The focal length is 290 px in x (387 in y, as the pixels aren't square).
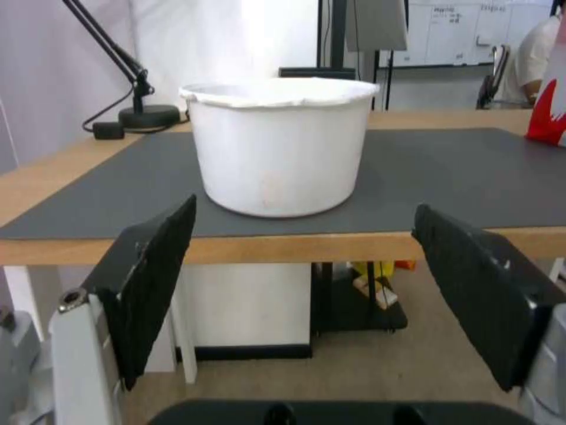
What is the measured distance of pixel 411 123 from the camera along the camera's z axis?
0.71 metres

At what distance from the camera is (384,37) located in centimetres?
187.3

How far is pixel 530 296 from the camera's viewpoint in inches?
3.01

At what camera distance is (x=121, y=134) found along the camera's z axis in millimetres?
599

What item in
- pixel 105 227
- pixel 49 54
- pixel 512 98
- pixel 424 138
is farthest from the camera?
pixel 512 98

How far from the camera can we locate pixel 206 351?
46.80 inches

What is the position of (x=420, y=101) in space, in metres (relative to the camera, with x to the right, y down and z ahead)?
(1.514, -0.922, 3.203)

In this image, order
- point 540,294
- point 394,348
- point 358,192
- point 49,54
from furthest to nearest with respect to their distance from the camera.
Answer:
point 394,348 → point 49,54 → point 358,192 → point 540,294

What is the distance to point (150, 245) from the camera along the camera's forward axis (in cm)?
9.7

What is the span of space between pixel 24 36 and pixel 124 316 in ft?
3.46

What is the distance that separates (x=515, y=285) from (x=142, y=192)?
38.1 centimetres

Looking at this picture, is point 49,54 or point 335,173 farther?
point 49,54

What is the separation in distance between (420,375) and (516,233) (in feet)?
3.39

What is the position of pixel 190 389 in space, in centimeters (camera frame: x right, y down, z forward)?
(-36.5, 51.6, 110.8)

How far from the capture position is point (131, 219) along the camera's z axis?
1.017 ft

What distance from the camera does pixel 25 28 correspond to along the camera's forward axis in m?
0.79

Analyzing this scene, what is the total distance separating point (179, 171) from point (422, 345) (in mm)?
1242

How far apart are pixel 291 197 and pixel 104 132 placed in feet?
1.62

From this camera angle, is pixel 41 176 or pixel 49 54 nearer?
pixel 41 176

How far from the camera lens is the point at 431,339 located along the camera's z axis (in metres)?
1.30

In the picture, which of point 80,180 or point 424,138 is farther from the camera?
point 424,138

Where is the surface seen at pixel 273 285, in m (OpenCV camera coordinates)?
(-0.042, 0.214, 1.117)

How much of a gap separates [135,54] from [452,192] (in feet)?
2.87
